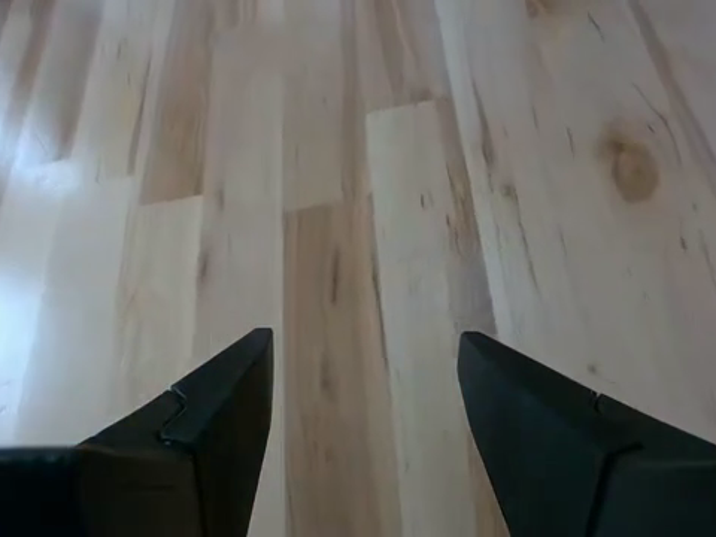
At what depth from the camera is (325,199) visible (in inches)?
9.20

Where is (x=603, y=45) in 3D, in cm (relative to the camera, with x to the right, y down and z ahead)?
(11.7, -10.7, 23.7)

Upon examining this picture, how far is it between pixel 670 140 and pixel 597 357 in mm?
101

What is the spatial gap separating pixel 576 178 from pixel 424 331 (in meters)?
0.094

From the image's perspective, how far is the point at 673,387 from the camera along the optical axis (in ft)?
0.570

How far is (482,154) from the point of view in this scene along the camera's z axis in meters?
0.226

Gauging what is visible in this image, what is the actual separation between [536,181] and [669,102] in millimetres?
68

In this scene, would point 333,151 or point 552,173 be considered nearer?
point 552,173

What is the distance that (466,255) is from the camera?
8.21 inches

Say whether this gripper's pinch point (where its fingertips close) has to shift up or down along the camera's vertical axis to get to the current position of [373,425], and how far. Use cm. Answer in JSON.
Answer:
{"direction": "down", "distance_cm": 4.1}

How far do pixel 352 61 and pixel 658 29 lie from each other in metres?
0.148

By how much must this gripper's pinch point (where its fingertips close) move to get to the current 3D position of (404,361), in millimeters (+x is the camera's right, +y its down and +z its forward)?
(14, 17, 86)

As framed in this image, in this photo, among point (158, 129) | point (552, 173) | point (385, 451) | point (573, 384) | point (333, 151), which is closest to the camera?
point (573, 384)

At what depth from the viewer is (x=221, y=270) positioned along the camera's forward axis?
23.0cm

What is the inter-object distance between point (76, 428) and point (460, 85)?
9.67 inches

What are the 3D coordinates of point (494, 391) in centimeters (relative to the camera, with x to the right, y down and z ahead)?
(2.4, 2.2, 8.7)

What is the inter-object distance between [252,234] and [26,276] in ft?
0.436

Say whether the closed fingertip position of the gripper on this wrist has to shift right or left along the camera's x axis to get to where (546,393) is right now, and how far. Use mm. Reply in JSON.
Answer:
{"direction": "right", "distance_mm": 25}

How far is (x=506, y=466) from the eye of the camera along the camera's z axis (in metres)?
0.084

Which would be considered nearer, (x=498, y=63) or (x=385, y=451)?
(x=385, y=451)

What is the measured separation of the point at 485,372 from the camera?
0.090 m

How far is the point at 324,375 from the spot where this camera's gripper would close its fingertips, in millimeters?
95

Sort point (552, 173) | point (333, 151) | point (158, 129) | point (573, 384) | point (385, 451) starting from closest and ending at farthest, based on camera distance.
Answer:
point (573, 384)
point (385, 451)
point (552, 173)
point (333, 151)
point (158, 129)

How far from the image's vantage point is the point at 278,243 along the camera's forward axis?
229 mm

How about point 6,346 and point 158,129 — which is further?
point 158,129

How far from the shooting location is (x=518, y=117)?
9.07 inches

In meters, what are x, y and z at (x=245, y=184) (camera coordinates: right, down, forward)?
(-0.058, -0.044, 0.247)
